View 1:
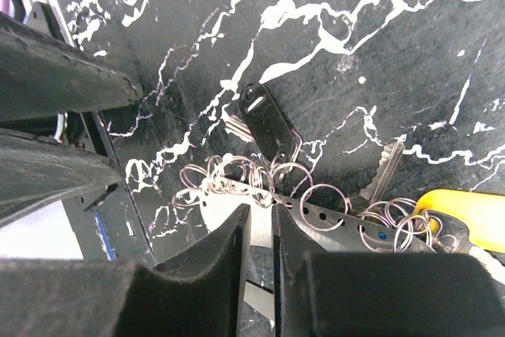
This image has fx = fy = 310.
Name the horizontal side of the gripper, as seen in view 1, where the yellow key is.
right

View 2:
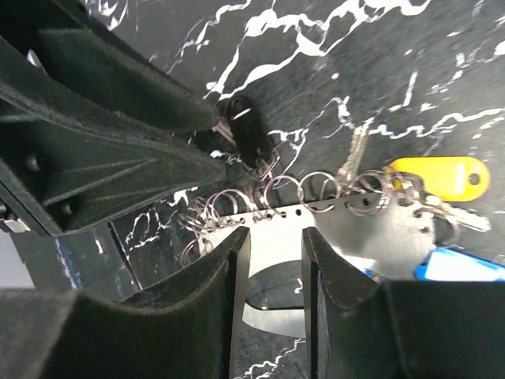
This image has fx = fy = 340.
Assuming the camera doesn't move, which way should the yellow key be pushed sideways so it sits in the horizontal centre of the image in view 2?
left

